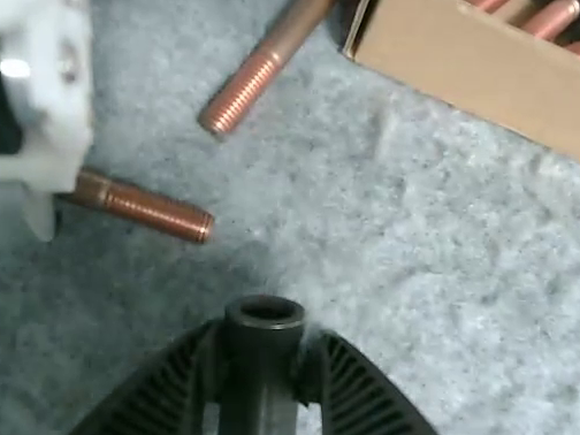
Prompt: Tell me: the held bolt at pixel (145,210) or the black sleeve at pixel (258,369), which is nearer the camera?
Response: black sleeve

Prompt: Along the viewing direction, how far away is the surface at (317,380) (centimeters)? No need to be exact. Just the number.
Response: 11

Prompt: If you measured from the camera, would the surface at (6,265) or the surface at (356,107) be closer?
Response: surface at (6,265)

